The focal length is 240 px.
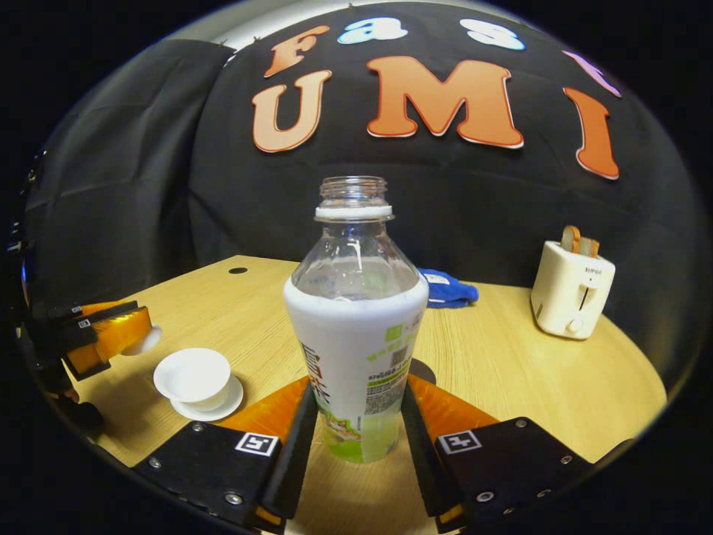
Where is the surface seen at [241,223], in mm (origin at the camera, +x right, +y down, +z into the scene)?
(-306, -135, 567)

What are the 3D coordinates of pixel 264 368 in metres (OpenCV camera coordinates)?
(-0.086, 0.106, 0.191)

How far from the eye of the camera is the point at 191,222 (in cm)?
65.2

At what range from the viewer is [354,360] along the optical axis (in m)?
0.079

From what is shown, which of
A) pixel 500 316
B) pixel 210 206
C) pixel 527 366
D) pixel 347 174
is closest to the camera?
pixel 527 366

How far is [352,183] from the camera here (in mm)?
76

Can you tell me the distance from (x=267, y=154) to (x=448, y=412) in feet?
1.956

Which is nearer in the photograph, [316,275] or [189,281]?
[316,275]

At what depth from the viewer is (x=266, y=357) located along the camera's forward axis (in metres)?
0.207

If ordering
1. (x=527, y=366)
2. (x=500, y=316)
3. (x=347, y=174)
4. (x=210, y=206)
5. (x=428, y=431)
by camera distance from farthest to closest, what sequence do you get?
(x=210, y=206) > (x=347, y=174) > (x=500, y=316) > (x=527, y=366) > (x=428, y=431)

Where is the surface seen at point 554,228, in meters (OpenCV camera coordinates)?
(0.354, -0.082, 0.308)

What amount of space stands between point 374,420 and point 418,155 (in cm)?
41.2

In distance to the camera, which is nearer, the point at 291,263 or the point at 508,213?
the point at 508,213

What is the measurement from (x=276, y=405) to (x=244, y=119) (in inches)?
28.22

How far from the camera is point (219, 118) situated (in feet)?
1.669

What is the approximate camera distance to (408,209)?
0.402 meters

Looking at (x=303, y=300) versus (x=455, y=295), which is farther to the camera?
(x=455, y=295)

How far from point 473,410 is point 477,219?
35.9cm

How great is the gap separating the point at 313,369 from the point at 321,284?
0.045 metres

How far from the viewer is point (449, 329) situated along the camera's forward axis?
0.868 ft

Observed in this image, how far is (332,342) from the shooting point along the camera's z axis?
0.077 metres

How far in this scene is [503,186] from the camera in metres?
0.321

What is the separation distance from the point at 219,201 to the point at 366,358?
68.0 centimetres
